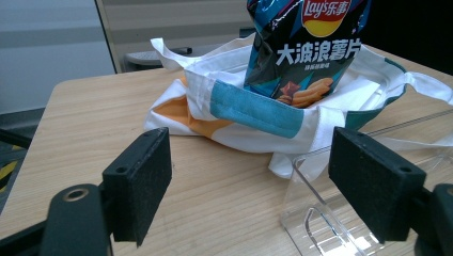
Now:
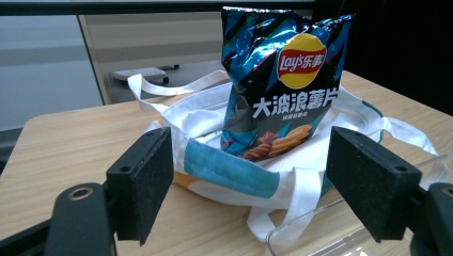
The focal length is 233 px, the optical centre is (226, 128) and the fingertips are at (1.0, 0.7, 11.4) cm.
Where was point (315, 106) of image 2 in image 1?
[338, 57]
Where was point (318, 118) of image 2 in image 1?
[340, 73]
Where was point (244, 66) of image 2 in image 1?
[269, 10]
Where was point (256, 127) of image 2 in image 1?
[279, 76]
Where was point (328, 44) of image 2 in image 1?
out of view
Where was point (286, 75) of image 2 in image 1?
[310, 21]
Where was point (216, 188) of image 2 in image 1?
[239, 134]
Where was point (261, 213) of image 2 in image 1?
[282, 158]
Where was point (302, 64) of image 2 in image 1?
[327, 11]
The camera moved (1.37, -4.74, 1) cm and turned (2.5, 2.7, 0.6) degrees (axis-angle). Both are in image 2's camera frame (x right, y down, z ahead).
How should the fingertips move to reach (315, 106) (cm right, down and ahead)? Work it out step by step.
Match in image 1: (338, 57)
Lens distortion: small
Without the rotation = (338, 57) rotated by (-2.5, -2.7, -0.6) degrees = (323, 68)
Parallax in y = 68 − 106 = -38 px
Pixels from centre = 68 − 128 = -60 px
Depth = (focal length × move down − pixels from centre × move ahead) ÷ parallax = (233 × (-4.74) − (-60) × 1) ÷ (-38) = (-1104.42 − (-60)) ÷ (-38) = -1044.42 ÷ (-38) = 27.5 cm
Right of the camera = (x − centre x) × depth ÷ focal length = (315 − 226) × 27.5 ÷ 233 = 10.5 cm
Down from the camera = (y − centre y) × depth ÷ focal length = (106 − 128) × 27.5 ÷ 233 = -2.6 cm
From the fingertips = (right, down, depth) − fingertips = (10.5, -2.6, 27.5) − (1.0, 0.7, 11.4) = (9.5, -3.3, 16.1) cm
Between the fingers? no
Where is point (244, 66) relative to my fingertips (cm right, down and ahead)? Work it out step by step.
Match in image 1: (269, 10)
Lens distortion: small
Without the rotation = (269, 10) rotated by (-2.5, -2.7, -0.6) degrees = (256, 23)
Parallax in y = 23 − 66 = -43 px
Pixels from centre = 23 − 128 = -105 px
Depth = (focal length × move down − pixels from centre × move ahead) ÷ parallax = (233 × (-4.74) − (-105) × 1) ÷ (-43) = (-1104.42 − (-105)) ÷ (-43) = -999.42 ÷ (-43) = 23.2 cm
Right of the camera = (x − centre x) × depth ÷ focal length = (244 − 226) × 23.2 ÷ 233 = 1.8 cm
Down from the camera = (y − centre y) × depth ÷ focal length = (66 − 128) × 23.2 ÷ 233 = -6.2 cm
From the fingertips = (right, down, depth) − fingertips = (1.8, -6.2, 23.2) − (1.0, 0.7, 11.4) = (0.8, -6.9, 11.8) cm
Between the fingers? no
